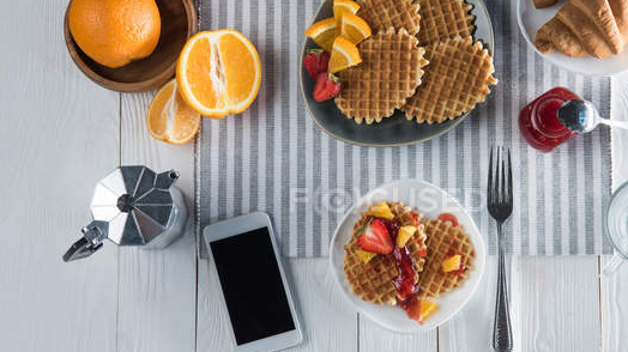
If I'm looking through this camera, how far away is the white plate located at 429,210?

33.6 inches.

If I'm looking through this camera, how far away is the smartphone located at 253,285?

33.7 inches.

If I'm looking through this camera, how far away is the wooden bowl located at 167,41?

33.7 inches.

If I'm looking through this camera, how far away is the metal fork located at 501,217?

33.3 inches.

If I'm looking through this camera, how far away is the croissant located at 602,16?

30.8 inches.

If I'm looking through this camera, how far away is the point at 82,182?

35.0 inches.

